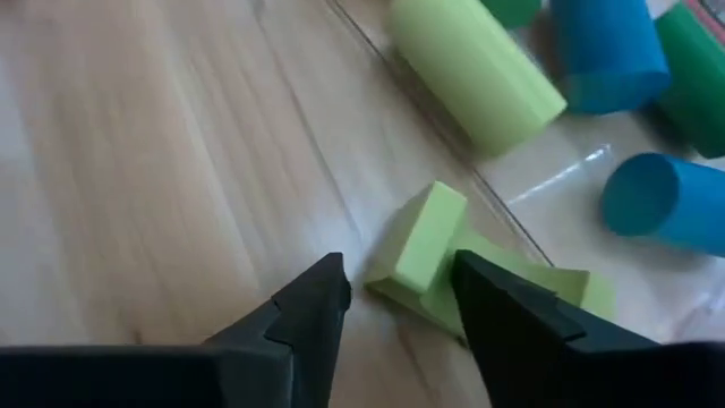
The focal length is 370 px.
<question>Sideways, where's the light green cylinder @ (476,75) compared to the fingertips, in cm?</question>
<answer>Around 2 cm right.</answer>
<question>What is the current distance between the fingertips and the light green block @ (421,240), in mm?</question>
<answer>16 mm.</answer>
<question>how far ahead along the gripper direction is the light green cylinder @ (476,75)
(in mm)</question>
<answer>25 mm more.</answer>
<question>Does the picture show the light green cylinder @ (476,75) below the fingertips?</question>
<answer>No.</answer>
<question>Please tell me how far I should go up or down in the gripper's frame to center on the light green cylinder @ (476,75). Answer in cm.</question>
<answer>The gripper should go 5 cm up.</answer>
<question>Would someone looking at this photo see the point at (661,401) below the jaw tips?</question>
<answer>Yes.</answer>
